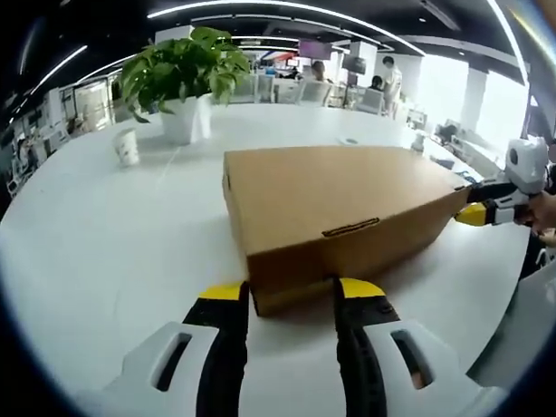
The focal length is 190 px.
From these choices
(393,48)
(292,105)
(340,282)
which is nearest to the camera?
(340,282)

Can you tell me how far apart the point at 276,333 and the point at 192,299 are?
0.289 feet

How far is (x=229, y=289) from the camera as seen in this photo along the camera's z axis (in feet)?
0.322

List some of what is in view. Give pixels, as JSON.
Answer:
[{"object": "white round desk", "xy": [107, 232]}]

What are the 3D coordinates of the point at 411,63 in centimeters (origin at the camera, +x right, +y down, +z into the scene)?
(398.1, -427.7, 341.8)

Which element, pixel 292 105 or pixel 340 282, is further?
pixel 292 105

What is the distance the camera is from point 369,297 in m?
0.080

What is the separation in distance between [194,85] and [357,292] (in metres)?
0.472

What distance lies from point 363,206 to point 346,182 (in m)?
0.030

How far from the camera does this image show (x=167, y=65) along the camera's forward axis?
0.888 ft

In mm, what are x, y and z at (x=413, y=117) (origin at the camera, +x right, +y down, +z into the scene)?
(3402, -2248, 3532)

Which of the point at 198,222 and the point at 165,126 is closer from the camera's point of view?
the point at 198,222

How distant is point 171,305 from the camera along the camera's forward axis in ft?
0.508

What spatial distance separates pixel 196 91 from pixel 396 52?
7.074 meters

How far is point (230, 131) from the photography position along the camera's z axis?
20.75 inches

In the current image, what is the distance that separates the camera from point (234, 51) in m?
0.380

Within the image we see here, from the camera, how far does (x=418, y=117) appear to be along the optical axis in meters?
3.431

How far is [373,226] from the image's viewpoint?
0.106 m
